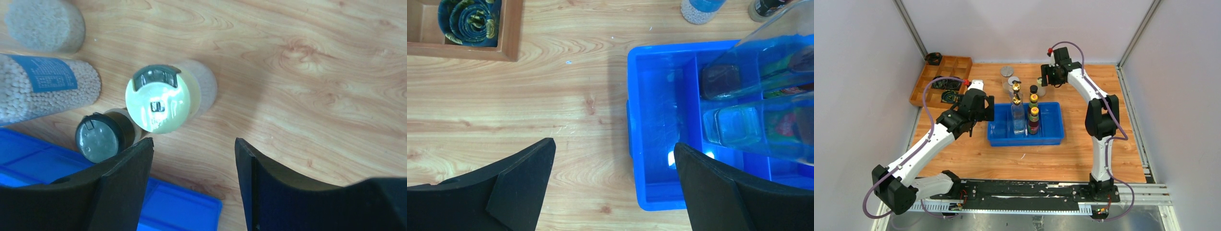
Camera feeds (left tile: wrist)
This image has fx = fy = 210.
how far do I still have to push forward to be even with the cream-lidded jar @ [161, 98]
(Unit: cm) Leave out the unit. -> 1.5
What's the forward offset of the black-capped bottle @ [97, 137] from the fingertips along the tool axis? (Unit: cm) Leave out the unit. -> 0.5
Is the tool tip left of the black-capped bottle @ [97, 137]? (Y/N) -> N.
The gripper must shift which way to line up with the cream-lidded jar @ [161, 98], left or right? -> left
